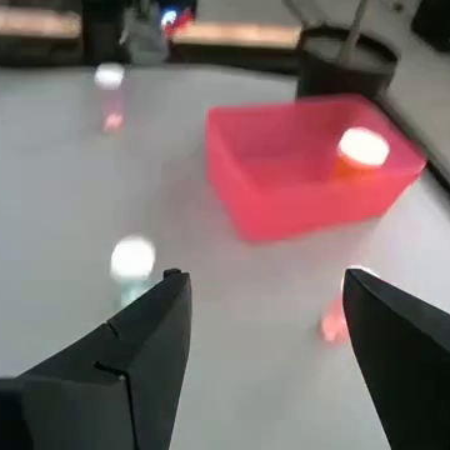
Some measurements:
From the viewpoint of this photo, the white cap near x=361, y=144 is 37 cm away.
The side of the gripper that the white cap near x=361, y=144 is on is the right.
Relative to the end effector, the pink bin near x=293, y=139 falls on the right.
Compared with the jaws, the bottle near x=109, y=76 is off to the left.
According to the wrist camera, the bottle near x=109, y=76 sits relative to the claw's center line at 5 cm up.
